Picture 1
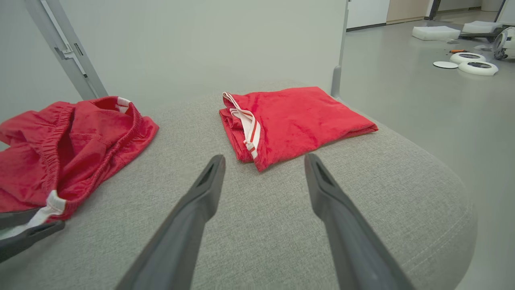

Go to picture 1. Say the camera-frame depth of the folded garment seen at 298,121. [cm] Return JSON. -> {"value_cm": 29.7}
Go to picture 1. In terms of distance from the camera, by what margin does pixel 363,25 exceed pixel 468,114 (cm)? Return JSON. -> {"value_cm": 189.0}
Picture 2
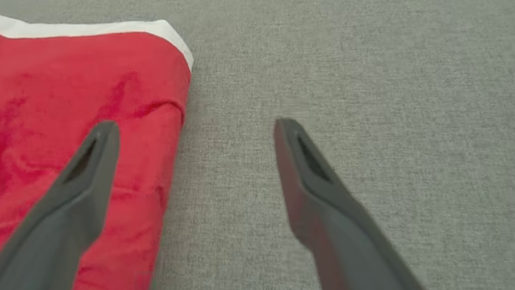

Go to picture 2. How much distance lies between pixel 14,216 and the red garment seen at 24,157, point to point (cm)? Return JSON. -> {"value_cm": 3.4}
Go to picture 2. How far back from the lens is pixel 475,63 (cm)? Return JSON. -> {"value_cm": 26.4}
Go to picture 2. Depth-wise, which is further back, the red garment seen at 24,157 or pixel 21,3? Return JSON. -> {"value": "pixel 21,3"}
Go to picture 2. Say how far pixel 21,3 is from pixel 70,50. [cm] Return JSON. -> {"value_cm": 19.3}
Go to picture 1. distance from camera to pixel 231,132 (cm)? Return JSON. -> {"value_cm": 30.5}
